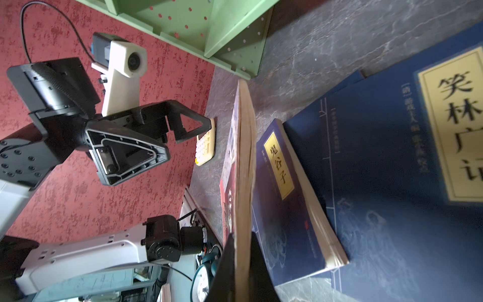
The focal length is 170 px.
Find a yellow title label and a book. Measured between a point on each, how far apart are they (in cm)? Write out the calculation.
Yellow title label: pixel (272, 147), depth ~ 25.5 cm
Book: pixel (300, 247), depth ~ 17.6 cm
Gap in the image plane ~ 9.8 cm
Depth gap = 25.5 - 17.6 = 7.9 cm
Total distance = sqrt(gap in the image plane**2 + depth gap**2) = sqrt(9.8**2 + 7.9**2) = 12.6 cm
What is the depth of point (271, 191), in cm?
24.6
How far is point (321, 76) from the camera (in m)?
0.239
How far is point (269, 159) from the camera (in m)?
0.258
